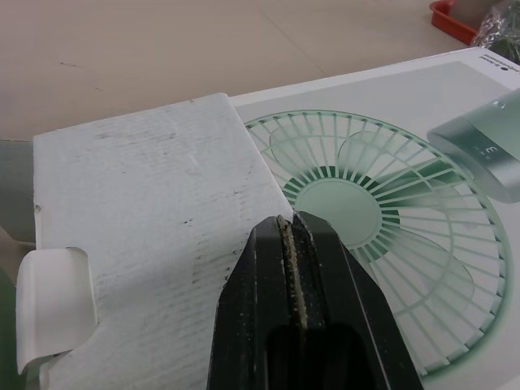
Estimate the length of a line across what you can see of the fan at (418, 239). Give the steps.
Real size: about 10.1 cm
Endpoints: (320, 110), (489, 333)
Size in the image = sqrt((489 - 320)^2 + (333 - 110)^2) = 280 px
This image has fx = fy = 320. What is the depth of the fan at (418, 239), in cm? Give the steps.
Depth = focal length * real size / size in the image = 320 * 10.1 / 280 = 11.5 cm
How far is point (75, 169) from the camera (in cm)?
11.2
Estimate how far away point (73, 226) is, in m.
0.10
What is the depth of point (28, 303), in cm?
7.7
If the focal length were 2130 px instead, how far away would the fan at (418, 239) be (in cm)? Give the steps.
Depth = focal length * real size / size in the image = 2130 * 10.1 / 280 = 76.8 cm
